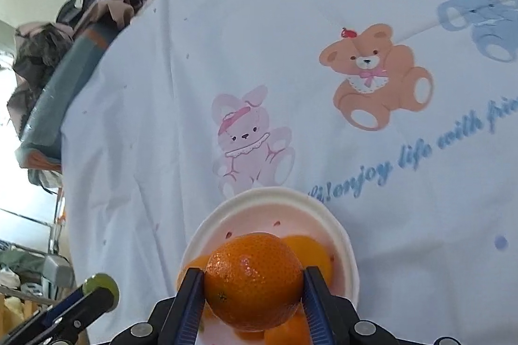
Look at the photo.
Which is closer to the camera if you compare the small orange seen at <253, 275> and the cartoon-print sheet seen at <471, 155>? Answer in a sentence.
Of the small orange seen at <253, 275> and the cartoon-print sheet seen at <471, 155>, the shallower in depth is the small orange.
